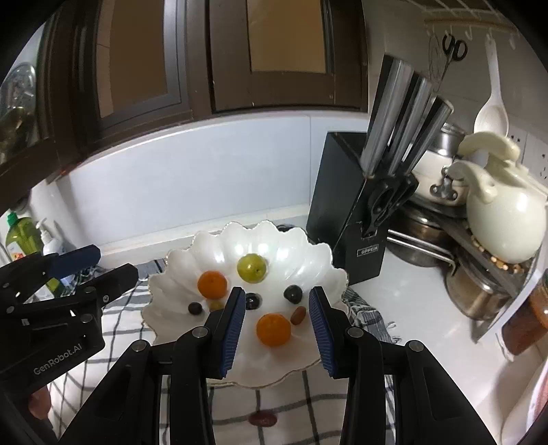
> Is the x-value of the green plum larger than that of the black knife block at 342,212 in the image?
no
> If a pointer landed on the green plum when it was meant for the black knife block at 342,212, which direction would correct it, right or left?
right
